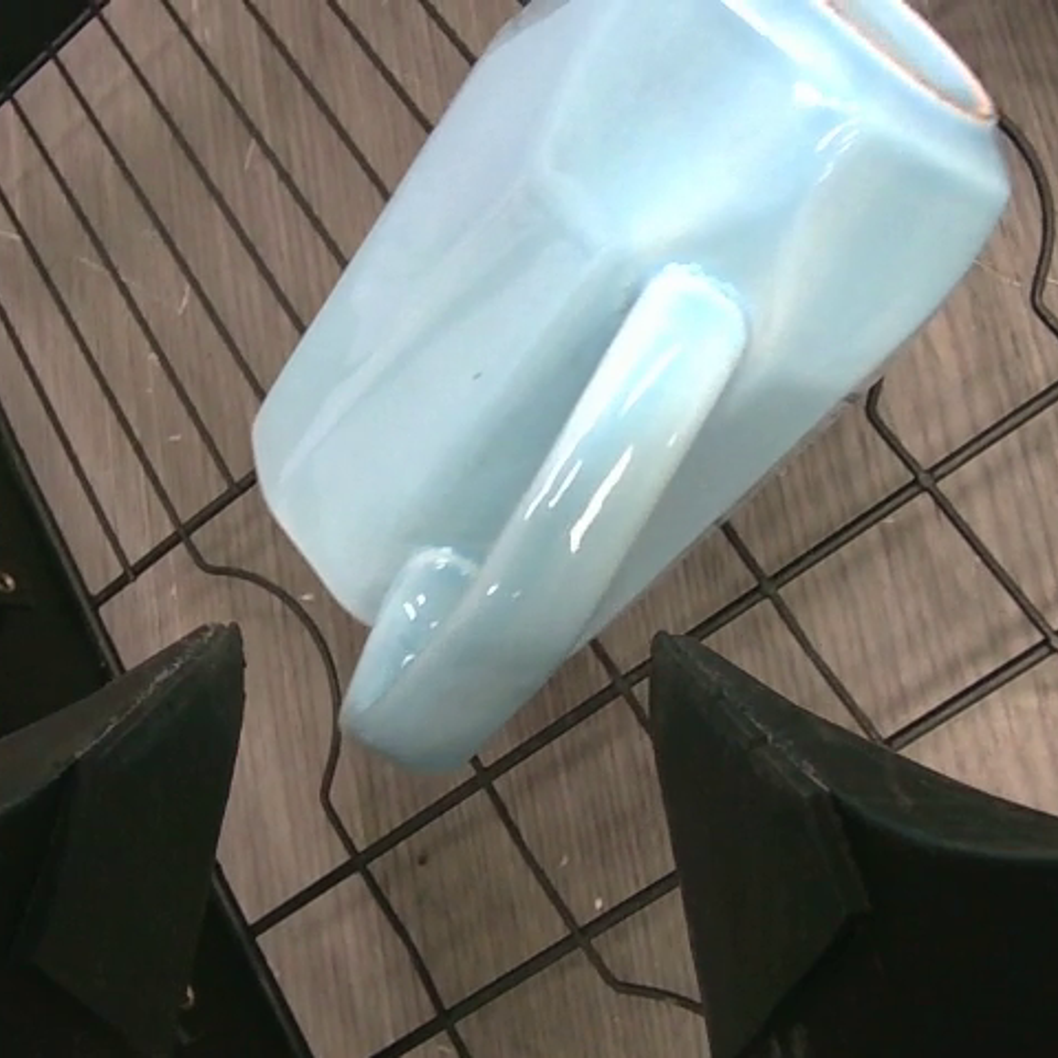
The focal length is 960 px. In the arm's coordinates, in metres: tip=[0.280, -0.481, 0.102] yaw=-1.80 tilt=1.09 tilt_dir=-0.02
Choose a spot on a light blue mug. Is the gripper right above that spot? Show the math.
Light blue mug: at (691, 214)
Going straight down, the gripper lands at: (444, 649)
Offset right in the image ~ 0.044 m
Offset up in the image ~ 0.048 m
Image right, in the arm's axes = (cos(yaw), sin(yaw)) = (cos(-1.80), sin(-1.80)) = (-0.227, -0.974)
Image up, in the arm's axes = (-sin(yaw), cos(yaw)) = (0.974, -0.227)
Move = offset right * image right + offset up * image up = 0.044 * (-0.227, -0.974) + 0.048 * (0.974, -0.227) = (0.037, -0.054) m
Target = tip + move = (0.280, -0.481) + (0.037, -0.054) = (0.317, -0.535) m
Length of the move = sqrt(0.037**2 + (-0.054)**2) = 0.065 m
Lined up (within 0.02 m)? 0.065 >= 0.02, so no
